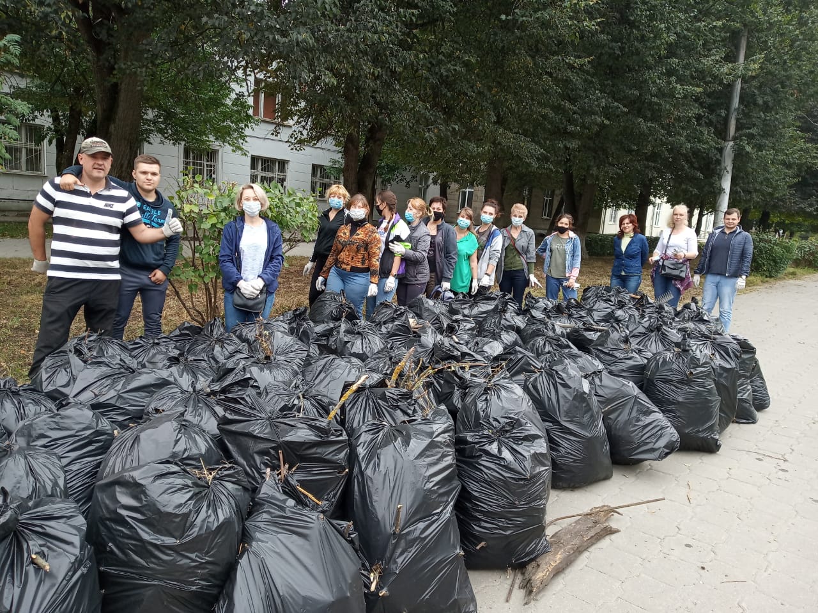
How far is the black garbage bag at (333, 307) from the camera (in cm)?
466.4
